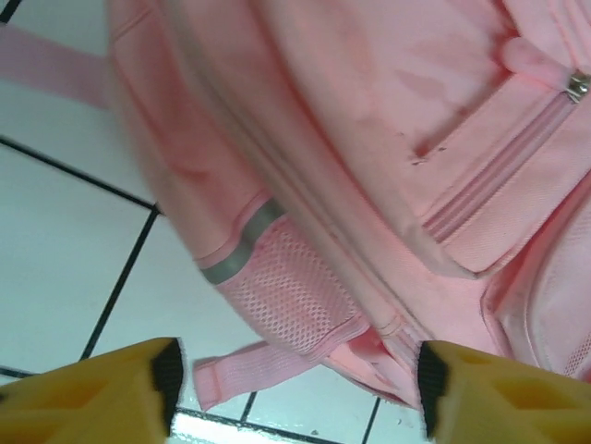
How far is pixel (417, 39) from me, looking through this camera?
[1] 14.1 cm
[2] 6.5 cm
[1]
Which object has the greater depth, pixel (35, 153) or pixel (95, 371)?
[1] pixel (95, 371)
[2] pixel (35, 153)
[2]
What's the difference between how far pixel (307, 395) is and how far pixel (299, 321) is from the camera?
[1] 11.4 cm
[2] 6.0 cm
[2]
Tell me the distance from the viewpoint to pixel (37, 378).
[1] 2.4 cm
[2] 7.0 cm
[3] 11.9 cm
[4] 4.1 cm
[2]
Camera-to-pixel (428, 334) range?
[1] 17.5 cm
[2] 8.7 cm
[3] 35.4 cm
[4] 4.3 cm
[1]
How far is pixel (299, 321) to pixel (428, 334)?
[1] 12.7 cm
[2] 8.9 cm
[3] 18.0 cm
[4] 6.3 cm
[4]
